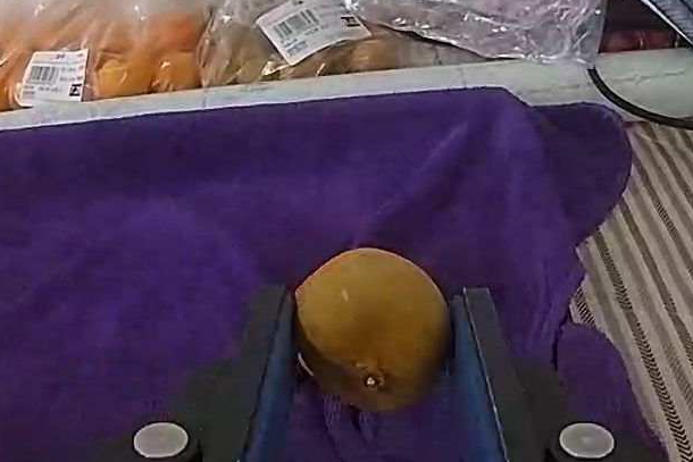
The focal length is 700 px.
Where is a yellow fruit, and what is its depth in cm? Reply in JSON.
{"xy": [368, 313], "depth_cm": 10.9}
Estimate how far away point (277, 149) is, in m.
0.305
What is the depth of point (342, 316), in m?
0.110
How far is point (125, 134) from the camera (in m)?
0.313
